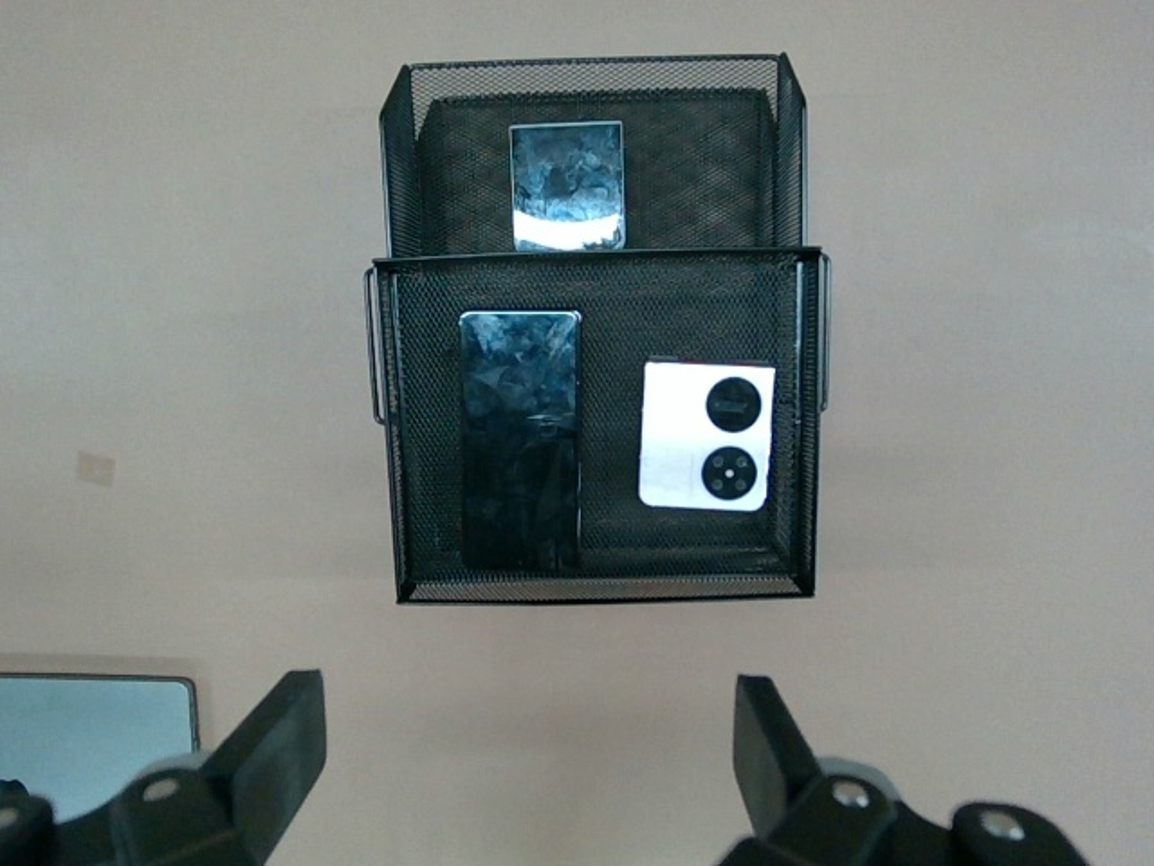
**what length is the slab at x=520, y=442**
about 15.6 centimeters

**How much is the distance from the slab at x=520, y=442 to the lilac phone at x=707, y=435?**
about 11.0 centimeters

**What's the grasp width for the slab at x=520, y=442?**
about 6.8 centimeters

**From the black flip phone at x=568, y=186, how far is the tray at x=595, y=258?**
about 7.9 centimeters

